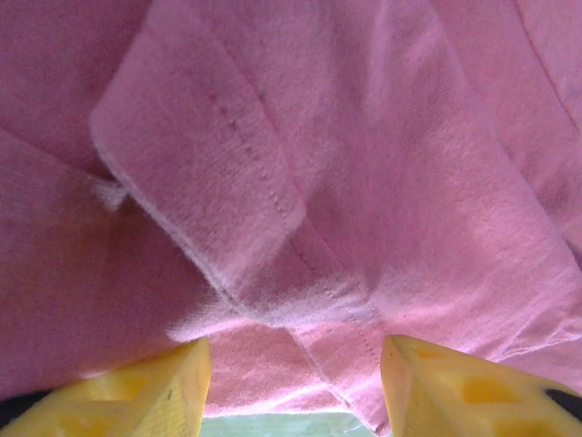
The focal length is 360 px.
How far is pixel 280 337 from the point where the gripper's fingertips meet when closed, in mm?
17

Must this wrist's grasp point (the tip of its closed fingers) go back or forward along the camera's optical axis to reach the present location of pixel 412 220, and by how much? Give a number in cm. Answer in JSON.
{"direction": "forward", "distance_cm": 1.8}

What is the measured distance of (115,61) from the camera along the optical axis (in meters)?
0.079

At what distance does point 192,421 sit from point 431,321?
0.274ft

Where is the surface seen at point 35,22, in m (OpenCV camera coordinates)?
(-0.053, -0.041, 0.073)

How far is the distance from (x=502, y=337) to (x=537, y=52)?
0.106 metres

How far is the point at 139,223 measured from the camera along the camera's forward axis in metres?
0.082

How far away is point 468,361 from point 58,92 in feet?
0.343

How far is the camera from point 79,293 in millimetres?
77

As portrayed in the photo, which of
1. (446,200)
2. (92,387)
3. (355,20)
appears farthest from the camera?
(446,200)

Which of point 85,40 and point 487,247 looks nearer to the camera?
point 85,40

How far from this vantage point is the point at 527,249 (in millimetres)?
129

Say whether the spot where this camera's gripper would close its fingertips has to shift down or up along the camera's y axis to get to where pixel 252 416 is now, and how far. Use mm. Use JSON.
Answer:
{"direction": "down", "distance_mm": 41}

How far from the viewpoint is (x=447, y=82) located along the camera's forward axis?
0.110m

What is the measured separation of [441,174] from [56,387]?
114 millimetres

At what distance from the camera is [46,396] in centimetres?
6.3

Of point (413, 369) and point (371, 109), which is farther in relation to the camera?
point (371, 109)

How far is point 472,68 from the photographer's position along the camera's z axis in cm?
11.8

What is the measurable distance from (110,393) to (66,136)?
2.19 inches

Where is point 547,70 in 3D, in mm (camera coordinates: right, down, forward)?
(94, -54, 130)

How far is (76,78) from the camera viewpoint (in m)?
0.078

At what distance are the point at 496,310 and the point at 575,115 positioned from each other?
0.280 feet

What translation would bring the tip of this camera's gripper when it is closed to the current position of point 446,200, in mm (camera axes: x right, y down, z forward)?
(50, -36, 22)

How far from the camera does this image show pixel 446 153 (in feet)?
0.375

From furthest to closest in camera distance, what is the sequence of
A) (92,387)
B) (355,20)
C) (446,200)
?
(446,200)
(355,20)
(92,387)

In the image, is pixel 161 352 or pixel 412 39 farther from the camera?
pixel 412 39

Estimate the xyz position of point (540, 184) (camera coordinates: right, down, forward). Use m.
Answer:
(0.104, -0.014, 0.148)
